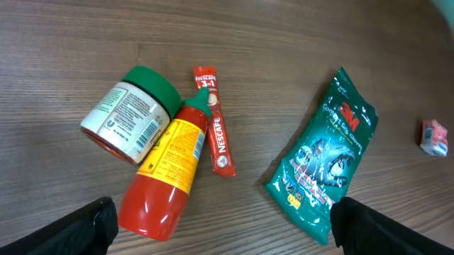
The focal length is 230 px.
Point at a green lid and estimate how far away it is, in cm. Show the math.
Position in the image: (140, 76)
Edge pixels: (131, 70), (180, 107)
Size in the image = sqrt((180 - 131)**2 + (107 - 70)**2) = 61 px
Actual size ~ 6.0 cm
Distance from the camera = focal length * actual size / size in the image = 230 * 6.0 / 61 = 22.6 cm
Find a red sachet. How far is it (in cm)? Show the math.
Position in the image: (203, 71)
Edge pixels: (203, 66), (225, 176)
Size in the image = sqrt((225 - 203)**2 + (176 - 66)**2) = 112 px
Actual size ~ 15.2 cm
Distance from the camera = focal length * actual size / size in the image = 230 * 15.2 / 112 = 31.2 cm
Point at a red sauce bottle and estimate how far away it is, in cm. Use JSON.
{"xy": [154, 200], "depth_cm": 21.0}
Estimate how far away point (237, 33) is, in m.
0.364
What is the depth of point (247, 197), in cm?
31.5
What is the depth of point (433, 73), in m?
0.622
